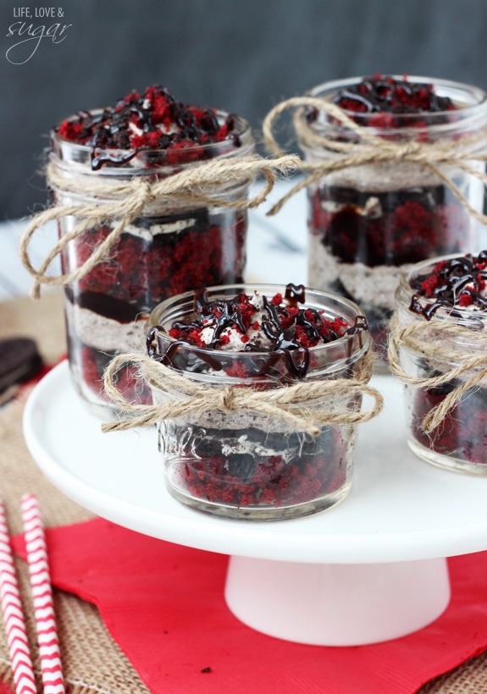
From one end to the other, the jar rim located at (271, 291) is roughly 7.1 cm.
In real life, the twine bow located at (236, 399) is about 8.2 cm long.
The width of the layered dessert in jar located at (154, 231) is 6.5 cm.
Taking its longest dimension, the cake stand base located at (337, 598) measures about 7.5 cm.
As for the jar rim located at (271, 291) and the twine bow located at (236, 399), the farther away is the jar rim.
The maximum extent of the layered dessert in jar located at (154, 231) is roughly 11.0 cm.
The distance between the lens and the layered dessert in jar located at (154, 231) is 45.4 cm.
